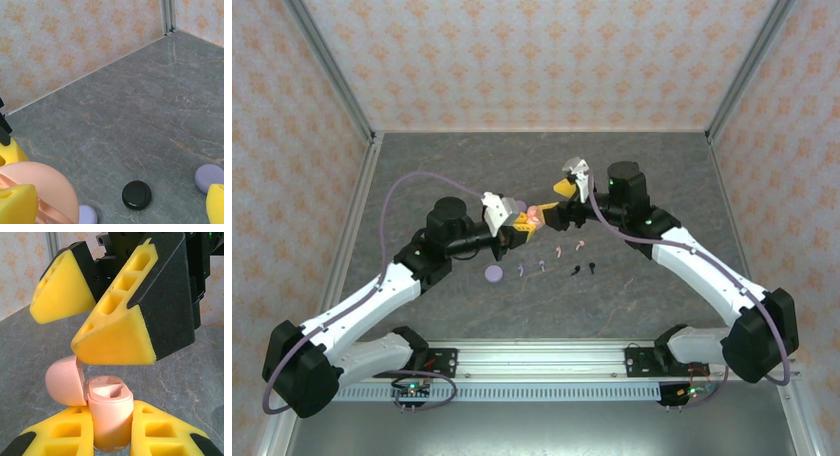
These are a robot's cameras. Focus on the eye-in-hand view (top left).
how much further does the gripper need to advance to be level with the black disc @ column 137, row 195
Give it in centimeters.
18.9 centimeters

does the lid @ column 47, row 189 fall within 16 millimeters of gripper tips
no

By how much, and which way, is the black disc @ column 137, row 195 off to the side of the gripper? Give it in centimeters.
2.4 centimeters to the right

